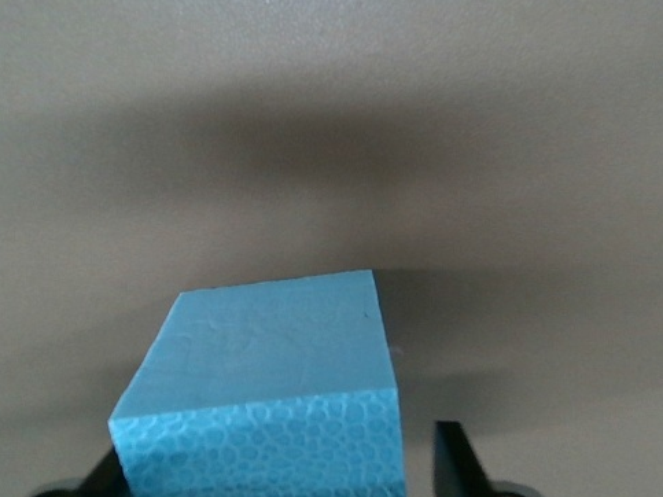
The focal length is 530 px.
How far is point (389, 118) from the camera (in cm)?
15.3
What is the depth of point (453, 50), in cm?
14.6
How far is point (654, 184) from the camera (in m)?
0.163
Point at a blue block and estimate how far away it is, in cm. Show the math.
Location: (256, 426)
Edge pixels: (115, 445), (399, 413)
Size in the image = sqrt((399 - 115)^2 + (445 - 413)^2) = 286 px
Real size ≈ 6.1 cm
Distance = focal length * real size / size in the image = 530 * 6.1 / 286 = 11.3 cm
